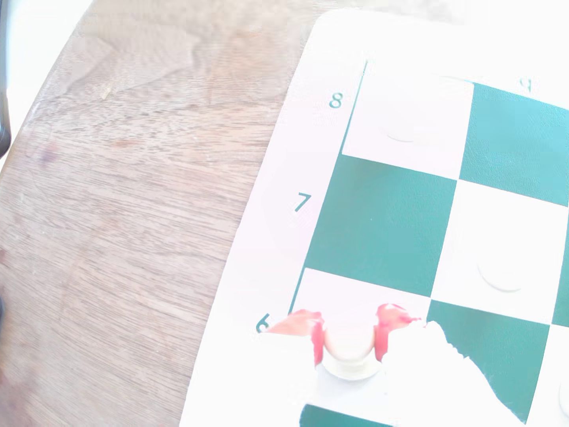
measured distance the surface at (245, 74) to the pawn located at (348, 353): 10 cm
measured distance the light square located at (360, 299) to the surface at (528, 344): 5 cm
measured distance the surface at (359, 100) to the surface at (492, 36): 6 cm
